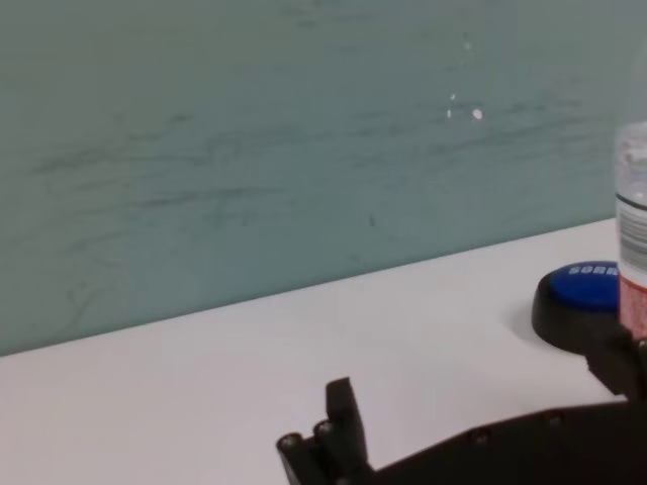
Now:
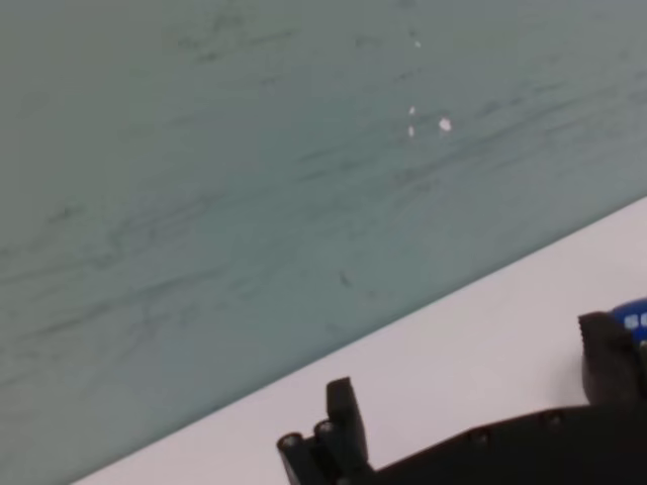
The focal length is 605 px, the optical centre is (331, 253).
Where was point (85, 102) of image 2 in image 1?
[212, 40]
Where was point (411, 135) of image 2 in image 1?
[449, 117]
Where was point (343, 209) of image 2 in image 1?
[383, 164]
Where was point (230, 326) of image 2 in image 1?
[278, 235]
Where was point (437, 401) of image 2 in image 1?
[422, 314]
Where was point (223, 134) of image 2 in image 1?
[304, 85]
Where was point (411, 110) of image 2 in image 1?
[452, 96]
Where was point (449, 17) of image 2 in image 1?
[496, 30]
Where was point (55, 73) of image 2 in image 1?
[196, 14]
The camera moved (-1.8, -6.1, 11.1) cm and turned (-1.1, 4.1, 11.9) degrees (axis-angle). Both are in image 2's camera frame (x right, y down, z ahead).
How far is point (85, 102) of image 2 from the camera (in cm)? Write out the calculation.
In image 1: (212, 40)
Lens distortion: small
Without the rotation = (212, 40) rotated by (1.1, -4.1, -11.9) degrees = (122, 57)
Shift in y = 57 − 102 = -45 px
Pixels from centre = 57 − 253 = -196 px
Depth = (focal length × move down − pixels from centre × move ahead) / shift = (605 × (-6.1) − (-196) × 11.1) / (-45) = (-3690.5 − (-2175.6)) / (-45) = -1514.9 / (-45) = 33.7 cm
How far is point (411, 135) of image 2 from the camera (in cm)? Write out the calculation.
In image 1: (449, 117)
Lens distortion: small
Without the rotation = (449, 117) rotated by (1.1, -4.1, -11.9) degrees = (374, 89)
Shift in y = 89 − 135 = -46 px
Pixels from centre = 89 − 253 = -164 px
Depth = (focal length × move down − pixels from centre × move ahead) / shift = (605 × (-6.1) − (-164) × 11.1) / (-46) = (-3690.5 − (-1820.4)) / (-46) = -1870.1 / (-46) = 40.7 cm
